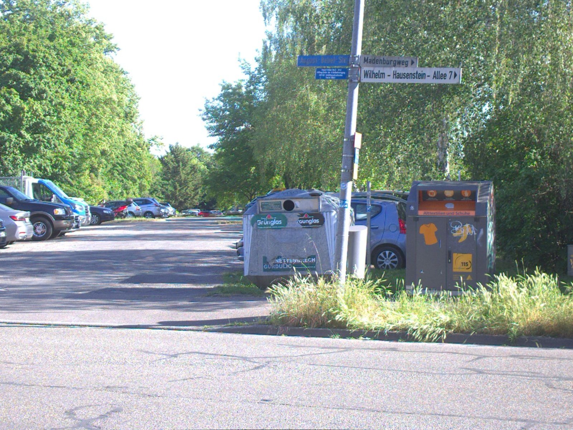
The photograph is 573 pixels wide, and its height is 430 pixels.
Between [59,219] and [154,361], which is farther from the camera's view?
[59,219]

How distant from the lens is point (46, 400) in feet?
31.3

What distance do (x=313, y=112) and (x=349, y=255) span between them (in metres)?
44.8

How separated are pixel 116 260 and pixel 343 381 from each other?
54.7ft

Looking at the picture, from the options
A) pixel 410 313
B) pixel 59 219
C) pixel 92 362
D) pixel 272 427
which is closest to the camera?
pixel 272 427

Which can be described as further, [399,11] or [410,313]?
[399,11]

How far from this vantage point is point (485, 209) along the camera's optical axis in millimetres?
18412

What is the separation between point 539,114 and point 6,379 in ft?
47.2

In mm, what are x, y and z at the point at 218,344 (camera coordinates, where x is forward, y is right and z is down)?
(14163, -785, 1491)

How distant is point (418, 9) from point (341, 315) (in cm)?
1031

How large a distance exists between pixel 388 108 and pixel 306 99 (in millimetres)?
33471

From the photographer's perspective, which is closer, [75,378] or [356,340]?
[75,378]

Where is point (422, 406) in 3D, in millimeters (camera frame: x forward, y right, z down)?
(9420, 1039, 1460)

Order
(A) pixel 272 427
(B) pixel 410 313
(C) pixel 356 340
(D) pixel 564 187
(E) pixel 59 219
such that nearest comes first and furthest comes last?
1. (A) pixel 272 427
2. (C) pixel 356 340
3. (B) pixel 410 313
4. (D) pixel 564 187
5. (E) pixel 59 219

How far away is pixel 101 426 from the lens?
8399mm

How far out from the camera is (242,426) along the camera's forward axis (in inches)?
333

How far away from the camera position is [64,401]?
375 inches

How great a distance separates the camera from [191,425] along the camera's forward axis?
849 cm

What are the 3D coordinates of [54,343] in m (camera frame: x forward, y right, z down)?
(14.02, -2.66, 1.46)

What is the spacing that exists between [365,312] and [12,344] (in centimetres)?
438

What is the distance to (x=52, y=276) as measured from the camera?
23.0 metres

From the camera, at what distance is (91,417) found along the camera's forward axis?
8842 mm

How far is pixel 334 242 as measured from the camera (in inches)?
748
